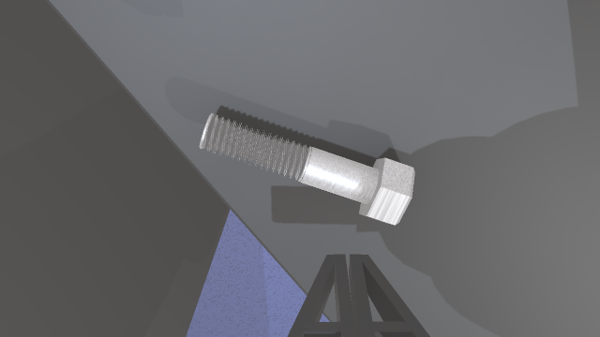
Prompt: how far ahead of the gripper tips is the bolt along its axis
Give it in m.
Response: Looking down the gripper's axis, the fingertips are behind the bolt by 0.045 m.

Prompt: Please check if the fingers are aligned to the spot at pixel (x=173, y=122) within 0.02 m. Write 1 for yes and 0 for no.
Response: 0

Prompt: How far is the bolt laterally from where the fingertips are? Give it in m.
Response: Measured left/right from the fingertips, the bolt sits 0.005 m to the left.

Prompt: To get my fingers lined up with the spot at pixel (x=233, y=136), which way and how far do I move sideways? Give it in m.
Response: The lateral offset of the spot at pixel (x=233, y=136) from the gripper fingertips is 0.031 m to the left.

Prompt: Do you know how far the fingertips are from the spot at pixel (x=558, y=230)? Give it in m.
Response: Measured at the fingertips, my distance to the spot at pixel (x=558, y=230) is 0.098 m.

Prompt: What is the depth gap between the gripper fingertips and the spot at pixel (x=233, y=136), along the approach direction only? Give it in m.
Response: Along the tool axis, the spot at pixel (x=233, y=136) sits beyond the tool tip by 0.049 m.

Prompt: How far to go forward till I'm level with the spot at pixel (x=173, y=122)? Give it in m.
Response: The approach-axis offset between the TCP and the spot at pixel (x=173, y=122) is 0.062 m.

